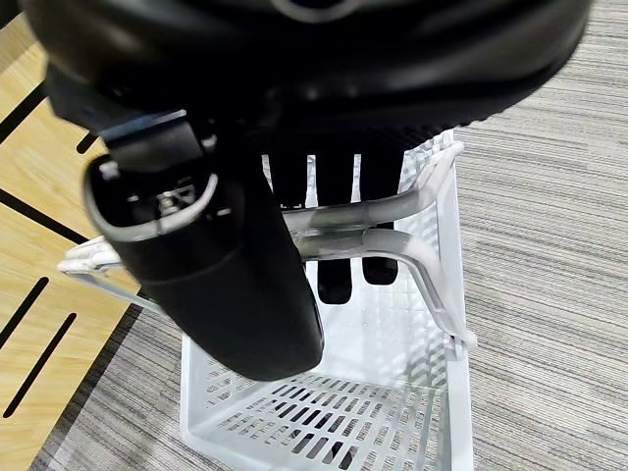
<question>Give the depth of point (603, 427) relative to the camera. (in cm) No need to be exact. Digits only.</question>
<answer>46</answer>
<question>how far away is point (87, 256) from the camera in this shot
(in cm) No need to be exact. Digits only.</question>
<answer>16</answer>
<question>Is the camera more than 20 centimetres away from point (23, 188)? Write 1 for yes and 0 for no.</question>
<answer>1</answer>
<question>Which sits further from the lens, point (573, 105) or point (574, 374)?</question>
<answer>point (573, 105)</answer>
